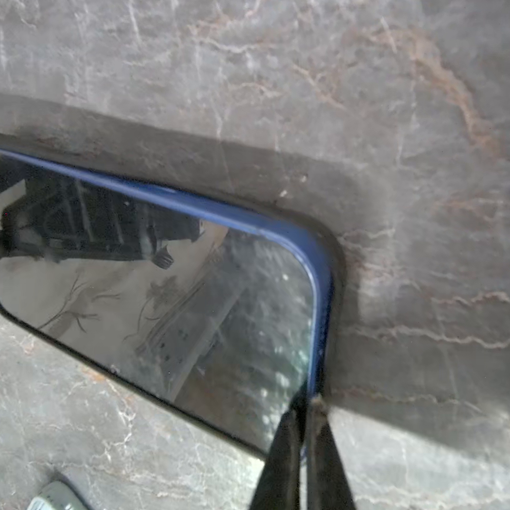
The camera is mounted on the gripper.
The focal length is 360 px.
With respect to the fingers, the blue phone at (168, 309) is located on the left.
In image space, the end effector points at the blue phone at (168, 309) after moving up.
Measured along the approach axis, the fingertips are short of the blue phone at (168, 309) by 0.028 metres.
